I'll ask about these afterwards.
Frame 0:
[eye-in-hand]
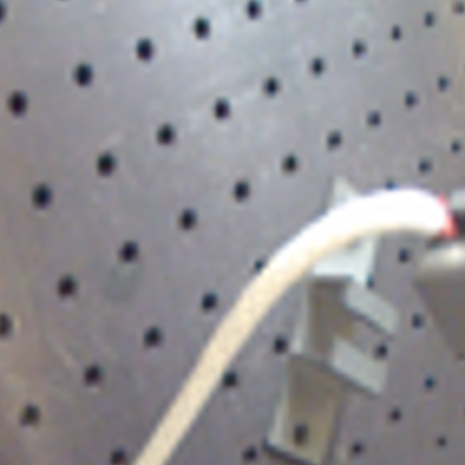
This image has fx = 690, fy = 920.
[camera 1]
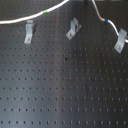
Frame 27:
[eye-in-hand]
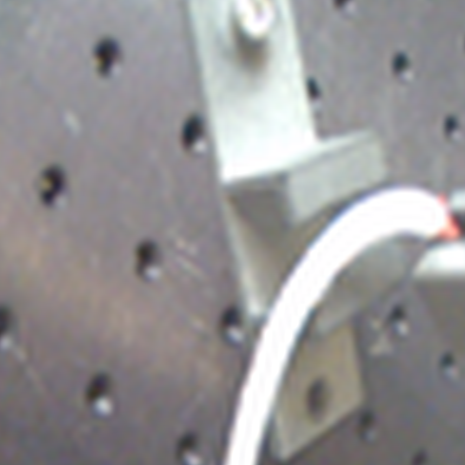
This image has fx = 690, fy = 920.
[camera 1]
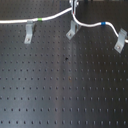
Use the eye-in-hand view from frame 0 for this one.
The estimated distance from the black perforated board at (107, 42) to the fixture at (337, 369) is 122 millimeters.
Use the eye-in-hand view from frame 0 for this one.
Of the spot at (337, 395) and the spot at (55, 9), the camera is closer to the spot at (55, 9).
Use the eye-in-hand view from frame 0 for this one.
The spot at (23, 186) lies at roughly 220 millimeters from the camera.
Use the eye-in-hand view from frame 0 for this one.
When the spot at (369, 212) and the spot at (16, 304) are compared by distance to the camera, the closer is the spot at (369, 212).
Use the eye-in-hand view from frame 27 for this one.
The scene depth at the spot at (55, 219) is 141 millimeters.
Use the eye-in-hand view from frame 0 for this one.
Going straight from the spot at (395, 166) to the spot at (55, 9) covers 159 millimeters.
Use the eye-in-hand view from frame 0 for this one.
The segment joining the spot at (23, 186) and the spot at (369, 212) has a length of 132 millimeters.
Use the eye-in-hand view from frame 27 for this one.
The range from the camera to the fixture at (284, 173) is 138 millimeters.
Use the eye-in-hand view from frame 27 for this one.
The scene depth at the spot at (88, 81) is 145 millimeters.
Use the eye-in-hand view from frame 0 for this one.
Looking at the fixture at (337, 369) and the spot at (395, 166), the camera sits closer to the fixture at (337, 369).
